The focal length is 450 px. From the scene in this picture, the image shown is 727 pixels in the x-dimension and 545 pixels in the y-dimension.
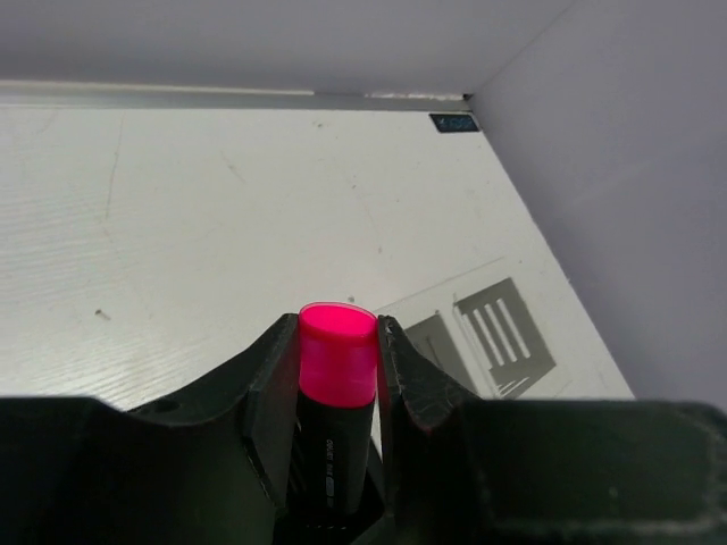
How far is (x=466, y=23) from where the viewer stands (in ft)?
1.78

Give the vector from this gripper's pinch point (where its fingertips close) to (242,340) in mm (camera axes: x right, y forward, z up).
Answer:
(-81, 194, -32)

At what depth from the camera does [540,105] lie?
0.68 meters

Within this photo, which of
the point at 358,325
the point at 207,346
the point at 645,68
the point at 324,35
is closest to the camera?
the point at 358,325

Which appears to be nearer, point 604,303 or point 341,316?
point 341,316

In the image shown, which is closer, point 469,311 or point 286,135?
point 469,311

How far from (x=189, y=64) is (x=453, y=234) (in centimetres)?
33.9

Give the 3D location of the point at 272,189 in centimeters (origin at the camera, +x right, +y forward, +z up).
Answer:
(-7.8, 42.0, 8.3)

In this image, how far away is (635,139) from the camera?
603mm

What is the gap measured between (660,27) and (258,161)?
53.5 cm

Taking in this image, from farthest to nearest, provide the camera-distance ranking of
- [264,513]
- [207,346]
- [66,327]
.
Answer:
[207,346] → [66,327] → [264,513]

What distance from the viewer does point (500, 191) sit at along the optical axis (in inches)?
25.70

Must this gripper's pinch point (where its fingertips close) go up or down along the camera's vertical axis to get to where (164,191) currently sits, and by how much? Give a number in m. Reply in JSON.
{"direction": "up", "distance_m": 0.086}

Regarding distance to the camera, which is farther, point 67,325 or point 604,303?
point 604,303

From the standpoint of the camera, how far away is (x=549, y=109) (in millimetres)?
675

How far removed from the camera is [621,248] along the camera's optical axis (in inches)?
25.45

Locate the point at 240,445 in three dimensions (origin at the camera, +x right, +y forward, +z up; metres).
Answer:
(-0.017, 0.067, -0.026)

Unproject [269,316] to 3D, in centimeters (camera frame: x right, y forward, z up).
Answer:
(-6.9, 36.4, -3.2)

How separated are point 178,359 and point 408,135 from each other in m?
0.41

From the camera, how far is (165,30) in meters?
0.36

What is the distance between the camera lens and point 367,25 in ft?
1.52

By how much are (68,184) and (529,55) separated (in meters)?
0.65

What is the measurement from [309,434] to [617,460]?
11.8cm

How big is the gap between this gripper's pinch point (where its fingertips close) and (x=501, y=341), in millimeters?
192

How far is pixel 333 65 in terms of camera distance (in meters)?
0.50

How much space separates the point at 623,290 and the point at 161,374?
0.64 m

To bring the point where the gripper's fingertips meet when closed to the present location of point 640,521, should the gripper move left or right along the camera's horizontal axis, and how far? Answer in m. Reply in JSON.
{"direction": "right", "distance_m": 0.024}
